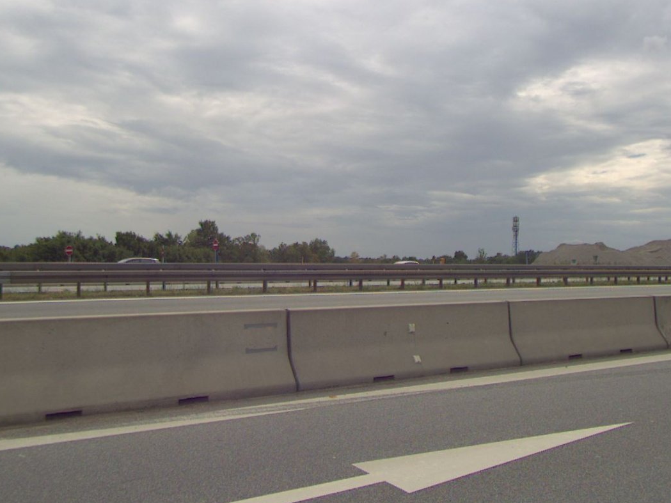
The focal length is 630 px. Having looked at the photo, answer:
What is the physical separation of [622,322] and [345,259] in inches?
508

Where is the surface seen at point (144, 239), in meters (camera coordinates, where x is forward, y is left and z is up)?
(63.35, 19.71, 1.20)

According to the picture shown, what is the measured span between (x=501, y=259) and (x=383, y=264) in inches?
395

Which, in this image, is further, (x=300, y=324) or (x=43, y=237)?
(x=43, y=237)

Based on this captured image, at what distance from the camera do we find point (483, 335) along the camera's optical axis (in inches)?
334

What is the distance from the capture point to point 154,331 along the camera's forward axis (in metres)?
5.88

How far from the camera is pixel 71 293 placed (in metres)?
16.5

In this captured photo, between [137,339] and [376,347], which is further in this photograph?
[376,347]

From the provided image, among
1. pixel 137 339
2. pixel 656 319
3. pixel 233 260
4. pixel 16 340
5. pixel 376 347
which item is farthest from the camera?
pixel 233 260

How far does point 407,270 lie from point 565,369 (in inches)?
619

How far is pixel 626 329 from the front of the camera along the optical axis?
10.3 m

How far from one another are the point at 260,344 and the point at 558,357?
14.9ft

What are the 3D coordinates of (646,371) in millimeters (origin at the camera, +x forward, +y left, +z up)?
(8024, -3770, -1405)

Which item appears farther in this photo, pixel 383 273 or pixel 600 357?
pixel 383 273

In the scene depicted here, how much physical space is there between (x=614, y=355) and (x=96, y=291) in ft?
43.3

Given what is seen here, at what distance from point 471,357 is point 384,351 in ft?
4.38

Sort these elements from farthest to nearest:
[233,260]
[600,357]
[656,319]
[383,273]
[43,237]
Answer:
[43,237] → [383,273] → [233,260] → [656,319] → [600,357]

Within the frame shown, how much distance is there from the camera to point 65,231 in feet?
177

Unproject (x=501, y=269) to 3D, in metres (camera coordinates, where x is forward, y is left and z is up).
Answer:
(27.17, -6.95, -0.73)

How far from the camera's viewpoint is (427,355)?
774 centimetres

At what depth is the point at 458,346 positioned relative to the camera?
818cm

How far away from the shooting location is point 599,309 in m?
9.99

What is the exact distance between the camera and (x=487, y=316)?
8.56 meters
